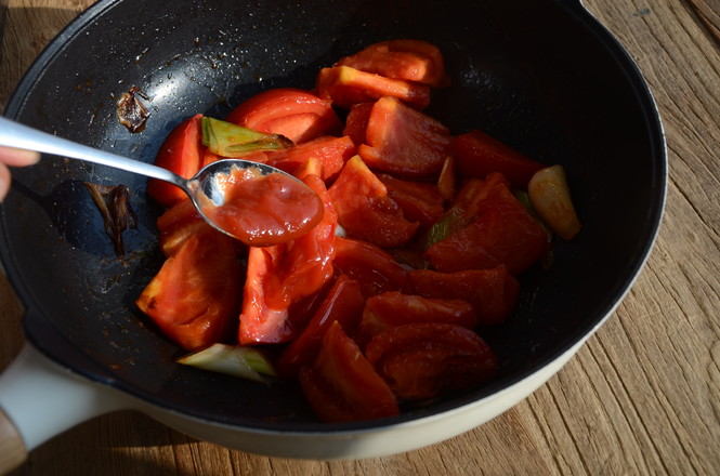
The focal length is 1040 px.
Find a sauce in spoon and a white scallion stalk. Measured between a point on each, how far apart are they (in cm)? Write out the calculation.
Sauce in spoon: at (262, 207), depth ≈ 45.6 cm
White scallion stalk: at (232, 361), depth ≈ 42.9 cm
Offset in the image plane ≈ 6.6 cm
Depth offset = 45.6 - 42.9 = 2.7 cm
Total distance = sqrt(offset in the image plane^2 + depth offset^2) = sqrt(6.6^2 + 2.7^2) = 7.1 cm
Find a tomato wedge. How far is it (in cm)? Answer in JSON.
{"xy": [286, 278], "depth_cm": 44.9}
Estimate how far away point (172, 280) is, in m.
0.454
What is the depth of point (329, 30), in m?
0.525
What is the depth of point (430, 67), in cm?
51.4
